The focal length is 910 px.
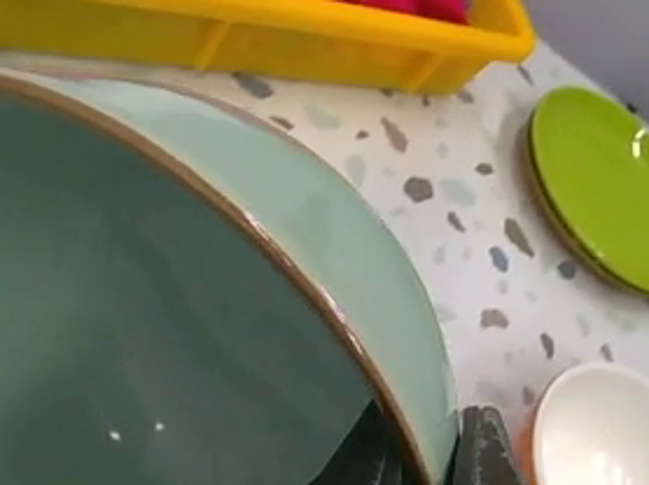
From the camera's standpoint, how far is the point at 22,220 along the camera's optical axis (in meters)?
0.15

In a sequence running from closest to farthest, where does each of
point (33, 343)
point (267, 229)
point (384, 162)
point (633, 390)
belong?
point (267, 229), point (33, 343), point (633, 390), point (384, 162)

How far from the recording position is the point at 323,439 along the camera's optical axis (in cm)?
15.0

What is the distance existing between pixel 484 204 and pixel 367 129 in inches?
3.08

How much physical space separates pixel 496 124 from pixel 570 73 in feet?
0.38

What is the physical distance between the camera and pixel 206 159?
4.31 inches

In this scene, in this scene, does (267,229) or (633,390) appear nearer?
(267,229)

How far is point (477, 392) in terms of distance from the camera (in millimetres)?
431

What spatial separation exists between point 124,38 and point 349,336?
0.34m

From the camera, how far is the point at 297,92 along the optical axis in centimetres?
47.8

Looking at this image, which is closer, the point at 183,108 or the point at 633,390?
the point at 183,108

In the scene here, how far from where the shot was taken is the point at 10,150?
0.14m

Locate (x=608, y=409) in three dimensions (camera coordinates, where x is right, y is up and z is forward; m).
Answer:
(0.135, -0.080, 0.418)

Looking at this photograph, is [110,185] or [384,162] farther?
[384,162]

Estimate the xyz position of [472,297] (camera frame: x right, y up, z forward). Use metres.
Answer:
(0.077, -0.028, 0.465)

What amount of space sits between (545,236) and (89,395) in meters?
0.39

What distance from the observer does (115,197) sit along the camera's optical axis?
0.498 ft

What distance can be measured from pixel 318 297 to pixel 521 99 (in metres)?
0.51

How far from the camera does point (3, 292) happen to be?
0.539 ft

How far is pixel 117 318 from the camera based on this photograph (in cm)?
16.8

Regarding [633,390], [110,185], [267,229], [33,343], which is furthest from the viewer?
[633,390]

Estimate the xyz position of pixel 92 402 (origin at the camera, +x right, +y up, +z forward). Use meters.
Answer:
(-0.041, -0.029, 0.174)

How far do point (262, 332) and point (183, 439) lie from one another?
3.2 cm
